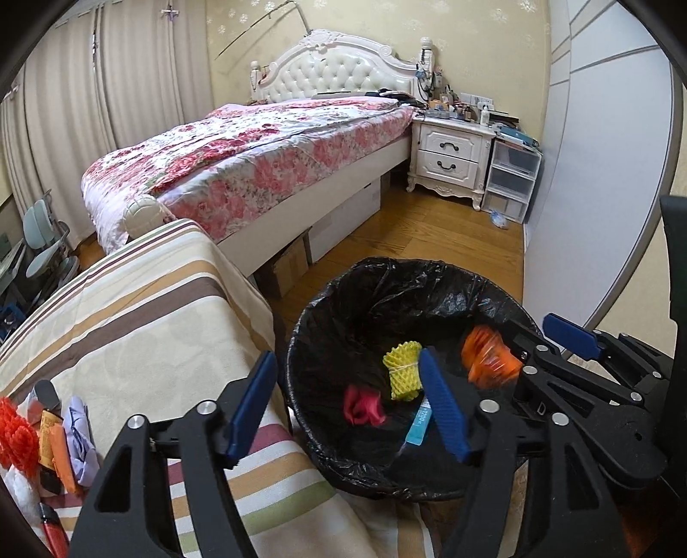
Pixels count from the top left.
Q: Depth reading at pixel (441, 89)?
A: 144.3 centimeters.
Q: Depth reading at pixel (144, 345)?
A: 15.8 centimeters.
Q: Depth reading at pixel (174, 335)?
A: 16.7 centimeters.
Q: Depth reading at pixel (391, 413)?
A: 30.6 centimeters.
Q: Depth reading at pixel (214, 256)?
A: 26.7 centimeters.
